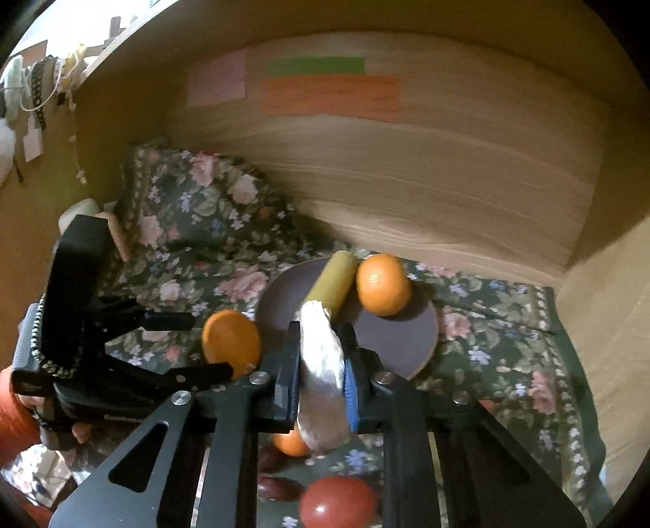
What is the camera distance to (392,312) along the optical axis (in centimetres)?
24.8

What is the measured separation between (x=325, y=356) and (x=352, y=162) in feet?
0.991

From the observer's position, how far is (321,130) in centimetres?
31.6

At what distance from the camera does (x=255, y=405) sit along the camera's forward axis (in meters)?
0.068

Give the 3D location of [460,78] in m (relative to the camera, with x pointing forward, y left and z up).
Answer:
(0.199, -0.171, 0.230)

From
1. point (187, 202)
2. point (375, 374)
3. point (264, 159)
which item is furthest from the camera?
point (264, 159)

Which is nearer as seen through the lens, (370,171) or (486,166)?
(486,166)

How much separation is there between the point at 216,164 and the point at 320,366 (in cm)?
31.3

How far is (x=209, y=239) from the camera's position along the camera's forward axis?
0.337 meters

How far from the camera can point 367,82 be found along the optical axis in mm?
251

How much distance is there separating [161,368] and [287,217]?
0.275 meters

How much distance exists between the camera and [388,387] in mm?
72

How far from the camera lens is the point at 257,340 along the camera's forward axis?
0.208 meters

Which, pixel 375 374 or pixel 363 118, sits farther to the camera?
pixel 363 118

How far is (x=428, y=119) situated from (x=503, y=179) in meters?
0.126

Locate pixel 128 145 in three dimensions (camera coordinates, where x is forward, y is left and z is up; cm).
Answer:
(33.2, 36.7, 23.7)

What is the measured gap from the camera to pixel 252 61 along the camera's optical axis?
276 millimetres

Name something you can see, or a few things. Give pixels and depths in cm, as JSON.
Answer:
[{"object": "peeled pomelo wedge", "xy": [321, 366], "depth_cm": 9.2}]
